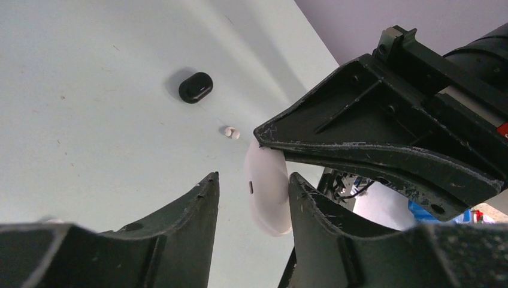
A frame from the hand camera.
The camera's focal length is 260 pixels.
[INFO] the closed black case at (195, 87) left/right from fingers: 10 centimetres to the left
[INFO] fingertip plane to the closed black case: 26 centimetres
